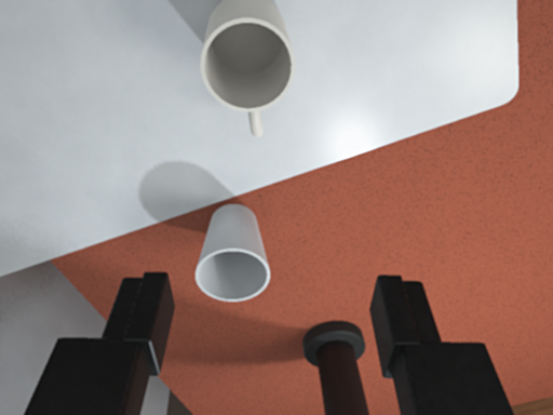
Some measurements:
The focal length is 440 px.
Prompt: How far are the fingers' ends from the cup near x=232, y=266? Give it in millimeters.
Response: 342 millimetres

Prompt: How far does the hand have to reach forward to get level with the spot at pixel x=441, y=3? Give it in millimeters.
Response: 305 millimetres

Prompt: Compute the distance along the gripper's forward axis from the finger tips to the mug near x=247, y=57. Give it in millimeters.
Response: 287 millimetres

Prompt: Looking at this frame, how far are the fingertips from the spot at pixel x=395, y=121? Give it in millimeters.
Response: 336 millimetres

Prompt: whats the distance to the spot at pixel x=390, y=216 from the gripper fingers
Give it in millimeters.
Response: 391 millimetres

